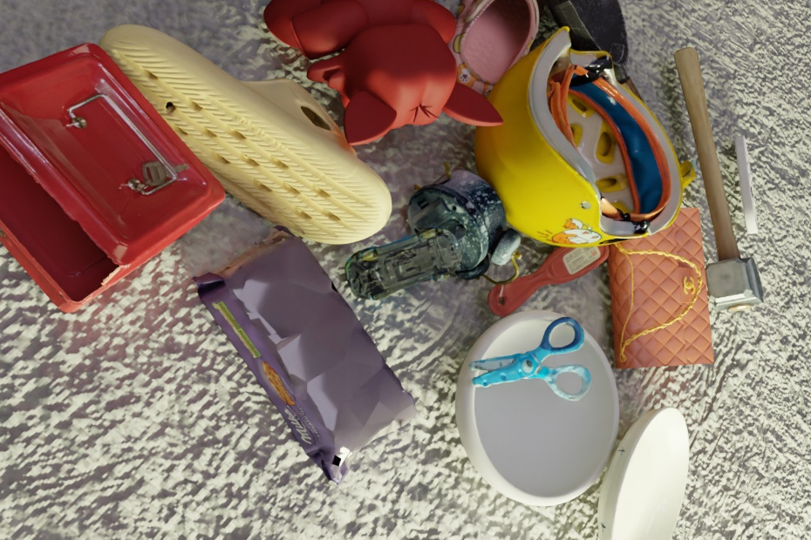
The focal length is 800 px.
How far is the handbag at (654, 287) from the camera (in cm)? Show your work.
Edges: (682, 208), (695, 364)
Real size across the line of sight ≈ 17.2 cm
Apparent size = sqrt((695 - 682)^2 + (364 - 208)^2) = 157 px
Depth = focal length * real size / apparent size = 800 * 17.2 / 157 = 87.6 cm
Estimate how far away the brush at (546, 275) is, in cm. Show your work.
Edges: (489, 307), (606, 246)
Real size across the line of sight ≈ 13.6 cm
Apparent size = sqrt((606 - 489)^2 + (307 - 246)^2) = 132 px
Depth = focal length * real size / apparent size = 800 * 13.6 / 132 = 82.4 cm
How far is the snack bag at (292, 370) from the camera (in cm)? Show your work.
Edges: (204, 274), (343, 478)
Real size across the line of sight ≈ 20.5 cm
Apparent size = sqrt((343 - 204)^2 + (478 - 274)^2) = 247 px
Depth = focal length * real size / apparent size = 800 * 20.5 / 247 = 66.4 cm
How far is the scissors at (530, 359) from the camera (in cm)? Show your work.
Edges: (469, 367), (587, 368)
Real size across the line of sight ≈ 10.6 cm
Apparent size = sqrt((587 - 469)^2 + (368 - 367)^2) = 118 px
Depth = focal length * real size / apparent size = 800 * 10.6 / 118 = 71.9 cm
